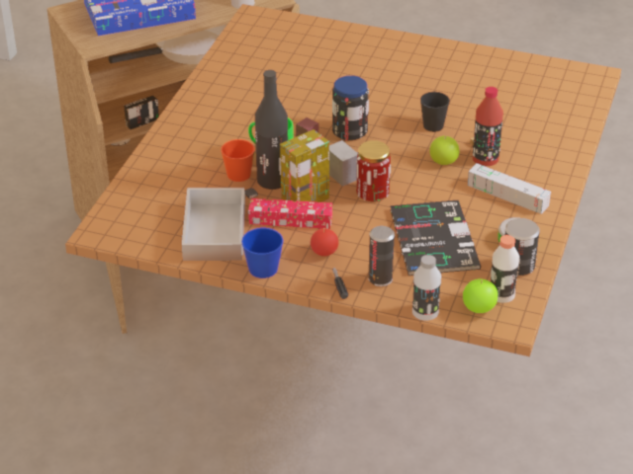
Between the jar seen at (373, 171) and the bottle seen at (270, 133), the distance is 0.25 m.
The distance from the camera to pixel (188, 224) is 3.33 m.
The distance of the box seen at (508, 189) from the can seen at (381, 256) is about 0.44 m.
